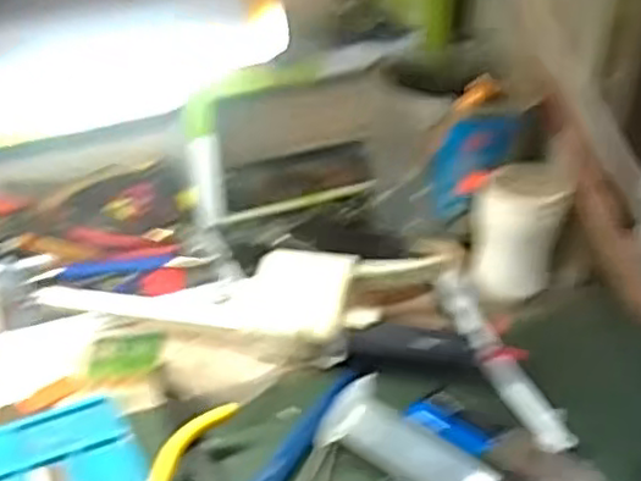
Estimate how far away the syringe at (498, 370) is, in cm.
52.1
